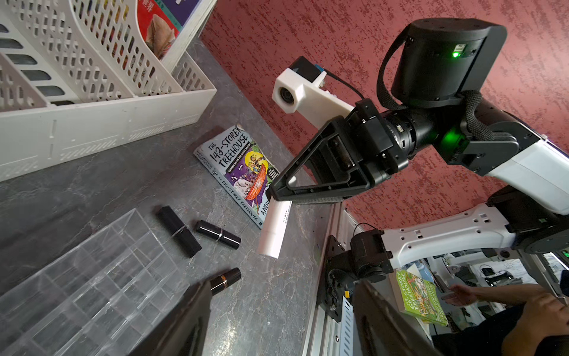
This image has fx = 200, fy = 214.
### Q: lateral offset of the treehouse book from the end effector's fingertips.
8.3 centimetres left

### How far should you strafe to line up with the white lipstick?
0.6 centimetres left

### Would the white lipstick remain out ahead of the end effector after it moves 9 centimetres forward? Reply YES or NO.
NO

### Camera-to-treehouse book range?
42.5 centimetres

